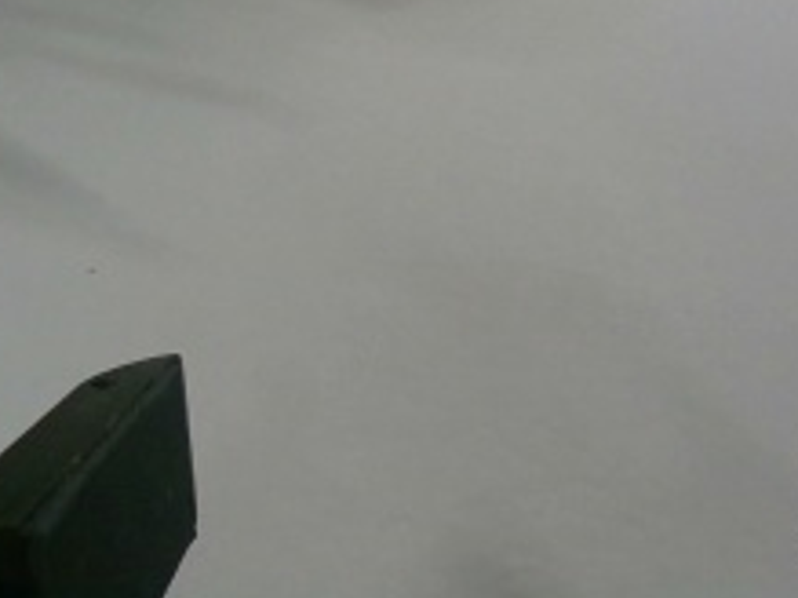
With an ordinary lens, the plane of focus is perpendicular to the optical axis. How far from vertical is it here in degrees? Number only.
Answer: 51
